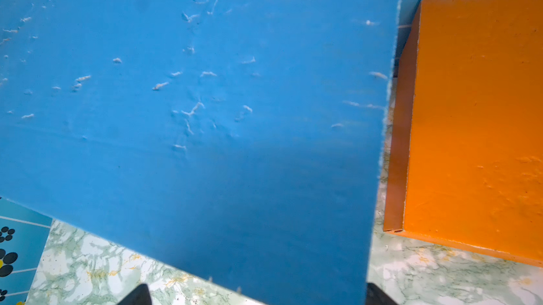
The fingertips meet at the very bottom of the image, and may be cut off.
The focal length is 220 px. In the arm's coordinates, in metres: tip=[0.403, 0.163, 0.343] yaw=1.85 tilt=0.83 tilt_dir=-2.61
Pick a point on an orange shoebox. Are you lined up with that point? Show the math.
Orange shoebox: pixel (469, 198)
Where the gripper would land if lowered vertically: (251, 296)
Offset right in the image: about 0.207 m
Offset up in the image: about 0.078 m
Image right, in the arm's axes = (cos(yaw), sin(yaw)) = (cos(1.85), sin(1.85)) = (-0.276, 0.961)
Image up, in the arm's axes = (-sin(yaw), cos(yaw)) = (-0.961, -0.276)
Move = offset right * image right + offset up * image up = 0.207 * (-0.276, 0.961) + 0.078 * (-0.961, -0.276) = (-0.132, 0.177) m
Goal = tip + move = (0.403, 0.163) + (-0.132, 0.177) = (0.271, 0.340) m
Length of the move = sqrt((-0.132)^2 + 0.177^2) = 0.221 m
Lined up (within 0.02 m)? 0.221 >= 0.02, so no
